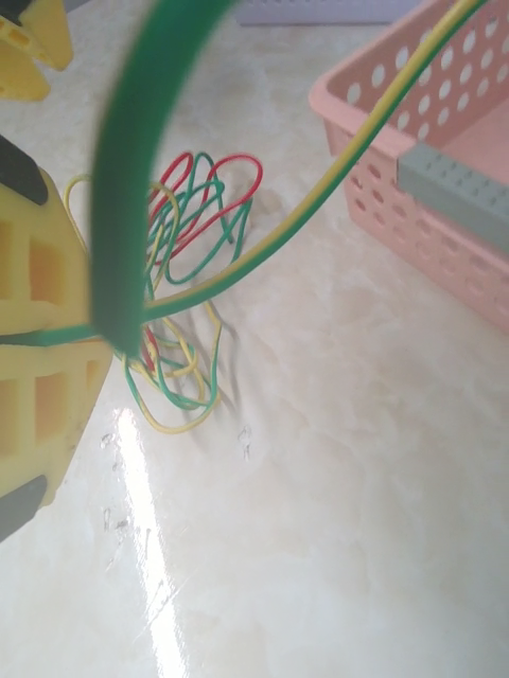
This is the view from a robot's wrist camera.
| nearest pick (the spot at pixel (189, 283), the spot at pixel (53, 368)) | the spot at pixel (53, 368) |
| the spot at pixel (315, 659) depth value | 15 cm |
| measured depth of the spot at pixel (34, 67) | 28 cm |
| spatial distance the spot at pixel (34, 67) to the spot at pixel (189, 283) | 19 cm |
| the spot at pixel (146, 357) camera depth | 23 cm |
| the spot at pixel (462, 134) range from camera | 25 cm |
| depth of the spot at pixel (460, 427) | 18 cm |
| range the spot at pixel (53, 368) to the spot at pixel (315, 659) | 15 cm |
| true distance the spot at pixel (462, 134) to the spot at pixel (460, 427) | 18 cm |
